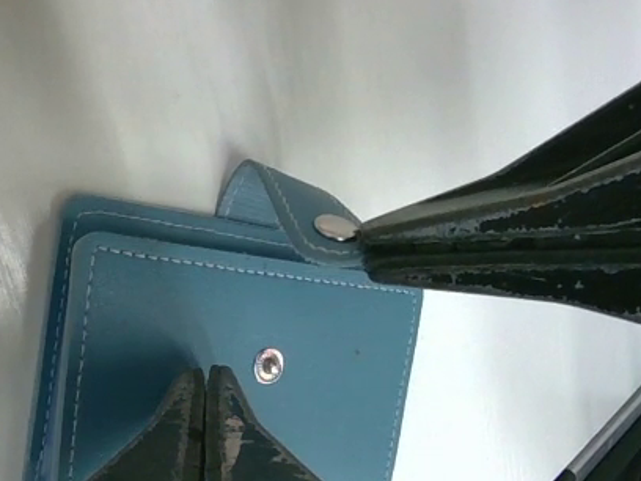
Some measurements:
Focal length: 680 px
What's the depth of the spot at pixel (3, 478) in this frame? -> Approx. 13.2 centimeters.
Please report the distance between the lens and the spot at pixel (291, 233). -> Approx. 14.8 centimeters.
which is nearer, the spot at pixel (106, 362) or the spot at pixel (391, 288) -> The spot at pixel (106, 362).
distance camera the spot at pixel (162, 431) -> Approx. 9.9 centimeters.
Tell me the distance from the viewpoint to the spot at pixel (208, 316). -> Approx. 15.1 centimeters.
Estimate how far from the lens the spot at pixel (431, 231) is. -> Approx. 12.8 centimeters.
